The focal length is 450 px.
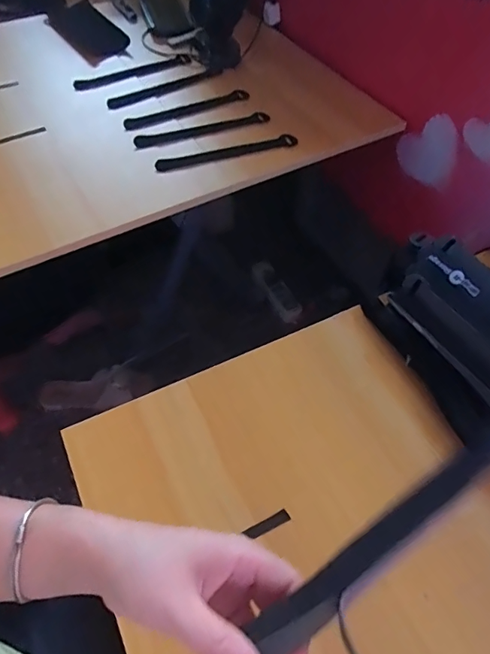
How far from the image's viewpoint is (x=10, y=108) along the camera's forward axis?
765 mm

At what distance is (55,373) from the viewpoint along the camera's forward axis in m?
1.135

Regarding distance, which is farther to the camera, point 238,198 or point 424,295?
point 238,198

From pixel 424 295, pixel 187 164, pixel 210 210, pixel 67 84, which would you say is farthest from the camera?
pixel 210 210

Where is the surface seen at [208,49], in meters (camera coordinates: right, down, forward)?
(-0.066, -0.505, 0.821)

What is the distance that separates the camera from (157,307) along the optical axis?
45.68 inches

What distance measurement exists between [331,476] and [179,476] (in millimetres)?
151

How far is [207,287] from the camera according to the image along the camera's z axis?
116.6 cm

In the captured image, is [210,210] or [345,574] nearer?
[345,574]

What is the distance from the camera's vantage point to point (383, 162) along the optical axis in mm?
776

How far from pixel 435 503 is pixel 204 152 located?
54.3cm

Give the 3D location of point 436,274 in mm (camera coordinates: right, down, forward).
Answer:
(191, -52, 452)

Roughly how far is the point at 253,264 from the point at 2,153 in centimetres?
64.2

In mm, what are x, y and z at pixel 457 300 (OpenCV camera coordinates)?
(209, -26, 444)

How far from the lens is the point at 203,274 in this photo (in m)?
1.154

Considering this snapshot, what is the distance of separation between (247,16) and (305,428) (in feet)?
2.473

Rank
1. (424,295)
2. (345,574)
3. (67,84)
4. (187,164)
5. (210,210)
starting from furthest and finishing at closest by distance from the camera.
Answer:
(210,210)
(67,84)
(187,164)
(424,295)
(345,574)

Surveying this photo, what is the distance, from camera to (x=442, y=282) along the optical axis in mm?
451

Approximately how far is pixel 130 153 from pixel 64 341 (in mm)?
613

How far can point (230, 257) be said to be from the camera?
45.16 inches

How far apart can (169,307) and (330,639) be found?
0.919 m

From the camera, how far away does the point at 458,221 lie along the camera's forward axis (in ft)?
2.453

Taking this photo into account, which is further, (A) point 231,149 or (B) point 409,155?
(B) point 409,155
